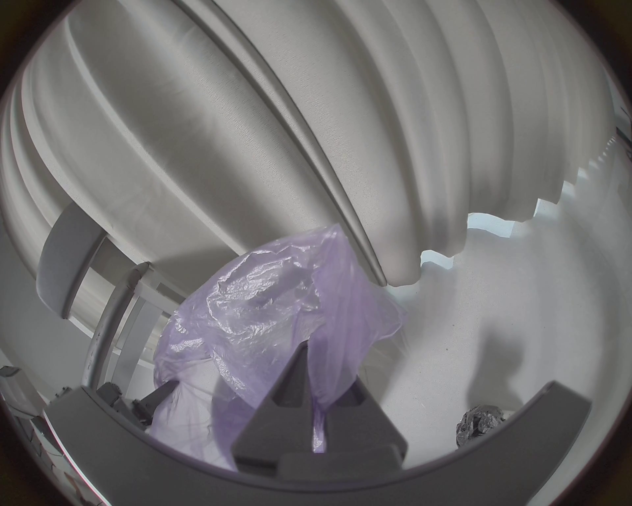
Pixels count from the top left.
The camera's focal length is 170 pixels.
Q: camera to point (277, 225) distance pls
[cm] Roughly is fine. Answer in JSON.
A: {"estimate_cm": 30}
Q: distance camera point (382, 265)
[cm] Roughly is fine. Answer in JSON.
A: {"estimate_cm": 35}
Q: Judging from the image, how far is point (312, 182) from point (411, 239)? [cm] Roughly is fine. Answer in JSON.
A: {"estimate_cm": 21}
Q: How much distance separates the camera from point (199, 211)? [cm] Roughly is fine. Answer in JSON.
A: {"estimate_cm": 22}
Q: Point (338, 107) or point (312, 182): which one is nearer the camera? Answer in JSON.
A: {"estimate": "point (338, 107)"}
